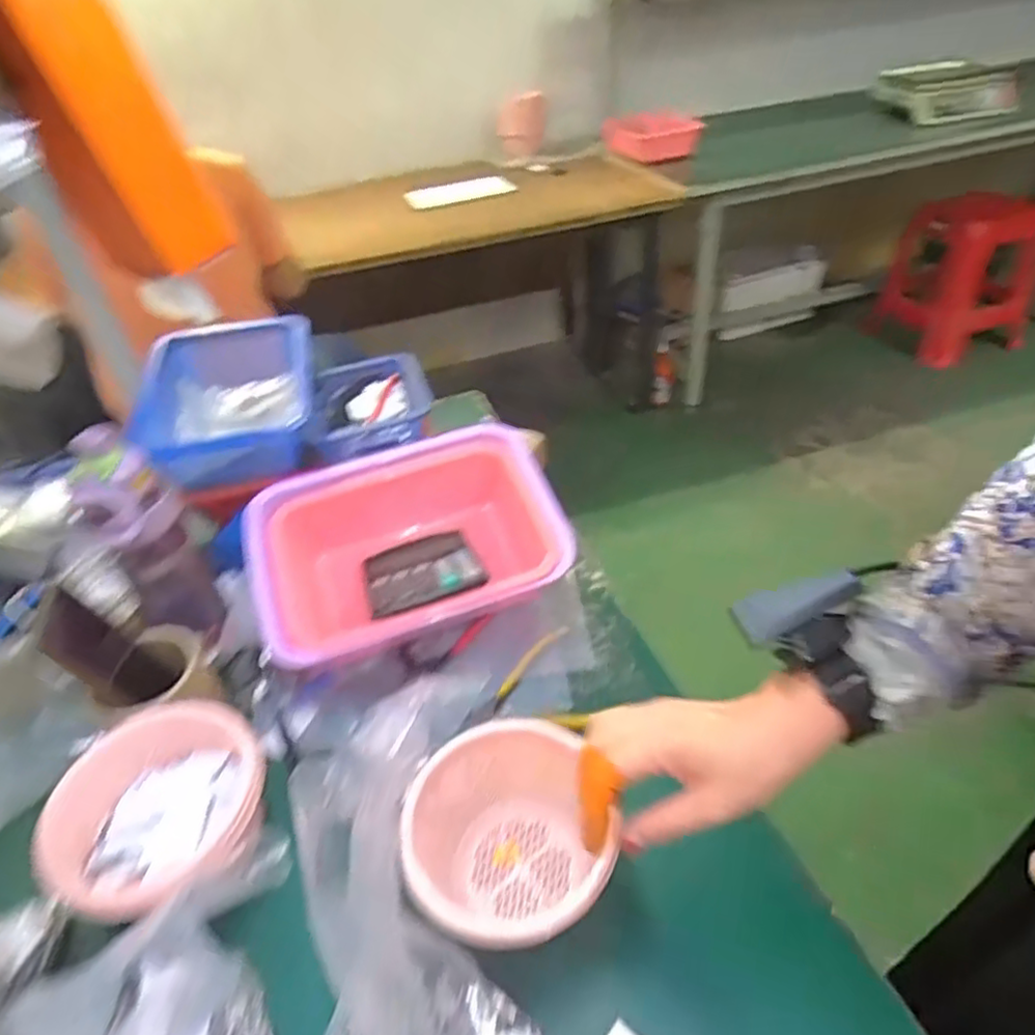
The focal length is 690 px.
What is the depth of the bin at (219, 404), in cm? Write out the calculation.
Edge pixels: (126, 418), (310, 418)
Physical size ≈ 23.1 cm
Size in pixels = 310 - 126 = 184 px
Depth = focal length * physical size / size in pixels = 690 * 23.1 / 184 = 86.6 cm
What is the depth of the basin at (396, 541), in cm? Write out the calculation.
Edge pixels: (251, 596), (561, 505)
Physical size ≈ 34.3 cm
Size in pixels = sqrt((561 - 251)^2 + (596 - 505)^2) = 323 px
Depth = focal length * physical size / size in pixels = 690 * 34.3 / 323 = 73.3 cm
